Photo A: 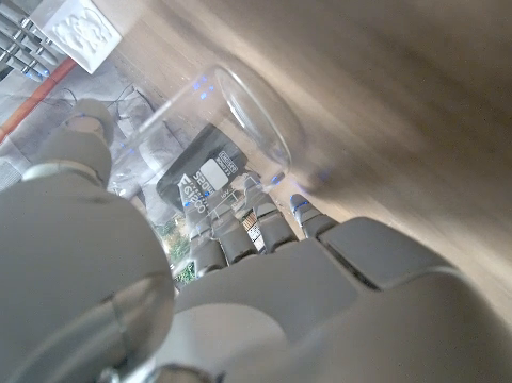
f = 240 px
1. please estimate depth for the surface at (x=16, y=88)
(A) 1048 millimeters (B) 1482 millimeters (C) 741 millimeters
C
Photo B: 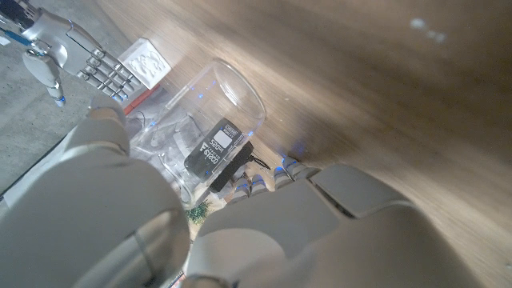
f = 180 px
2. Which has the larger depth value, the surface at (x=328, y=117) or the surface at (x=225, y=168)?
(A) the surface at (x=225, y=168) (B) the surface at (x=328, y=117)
A
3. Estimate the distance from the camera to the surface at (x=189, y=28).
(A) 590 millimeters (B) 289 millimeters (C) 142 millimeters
C
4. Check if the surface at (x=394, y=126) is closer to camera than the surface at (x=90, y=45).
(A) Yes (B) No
A
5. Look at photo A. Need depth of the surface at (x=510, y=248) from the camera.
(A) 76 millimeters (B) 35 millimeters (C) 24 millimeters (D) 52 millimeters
A
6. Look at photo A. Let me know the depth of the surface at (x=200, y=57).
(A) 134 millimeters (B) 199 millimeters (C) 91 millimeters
A
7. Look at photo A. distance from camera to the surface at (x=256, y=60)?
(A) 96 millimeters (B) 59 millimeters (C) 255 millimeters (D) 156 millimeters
A
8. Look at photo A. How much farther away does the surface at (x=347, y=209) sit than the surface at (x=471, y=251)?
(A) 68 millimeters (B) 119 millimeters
A
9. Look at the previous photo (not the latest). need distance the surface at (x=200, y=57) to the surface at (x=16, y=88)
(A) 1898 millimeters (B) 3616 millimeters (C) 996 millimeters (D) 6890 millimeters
C
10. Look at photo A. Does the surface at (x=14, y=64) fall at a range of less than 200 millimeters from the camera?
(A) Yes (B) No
B
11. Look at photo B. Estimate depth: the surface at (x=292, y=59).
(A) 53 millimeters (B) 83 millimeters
B
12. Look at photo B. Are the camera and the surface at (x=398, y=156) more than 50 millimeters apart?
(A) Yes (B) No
A
